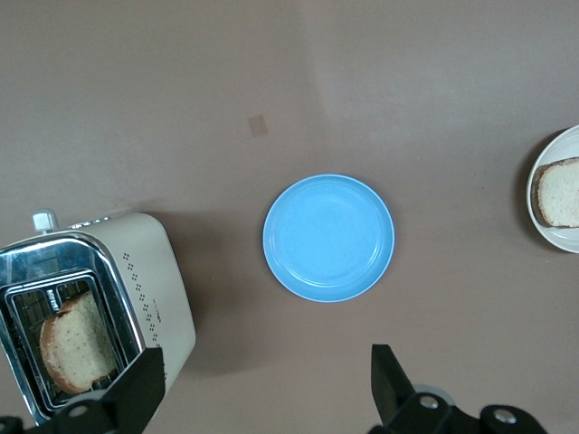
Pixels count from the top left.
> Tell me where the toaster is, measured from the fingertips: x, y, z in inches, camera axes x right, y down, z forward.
[-6.8, 0.2, 11.9]
